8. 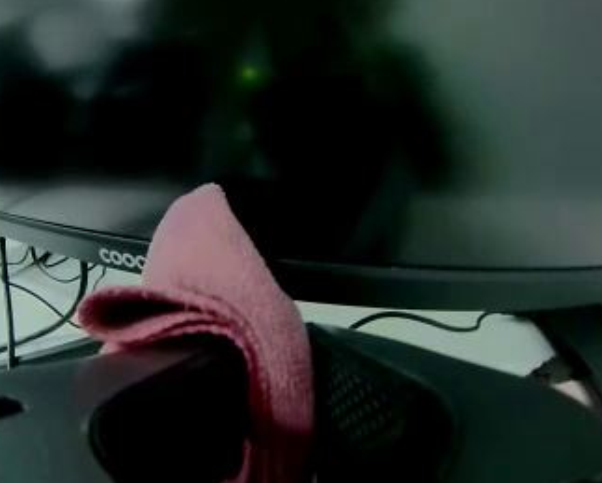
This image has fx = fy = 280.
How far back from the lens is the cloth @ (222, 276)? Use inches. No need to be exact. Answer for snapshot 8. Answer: Roughly 4 in from the viewpoint.
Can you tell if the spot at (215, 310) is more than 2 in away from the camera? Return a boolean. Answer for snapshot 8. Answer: true
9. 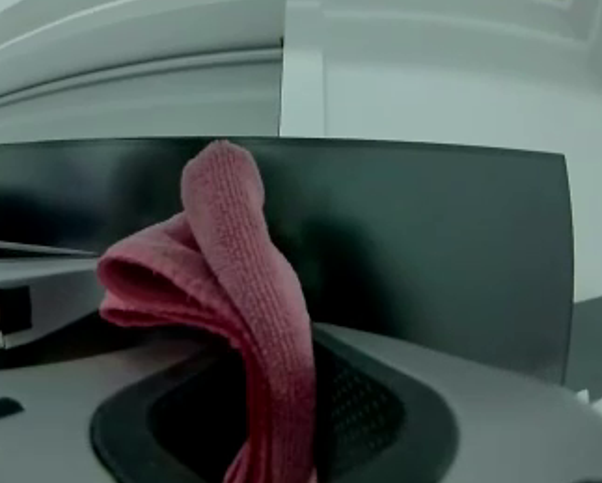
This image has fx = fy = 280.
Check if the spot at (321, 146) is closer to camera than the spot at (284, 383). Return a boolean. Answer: false
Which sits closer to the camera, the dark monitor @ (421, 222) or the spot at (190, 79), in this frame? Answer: Closer: the dark monitor @ (421, 222)
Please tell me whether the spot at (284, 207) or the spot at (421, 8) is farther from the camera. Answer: That's the spot at (421, 8).
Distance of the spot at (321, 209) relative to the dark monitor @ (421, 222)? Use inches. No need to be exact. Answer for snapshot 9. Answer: 3 in
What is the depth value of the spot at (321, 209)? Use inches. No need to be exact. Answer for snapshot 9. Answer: Maybe 8 in.
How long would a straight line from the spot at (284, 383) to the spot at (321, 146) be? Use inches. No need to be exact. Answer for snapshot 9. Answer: Just about 6 in.
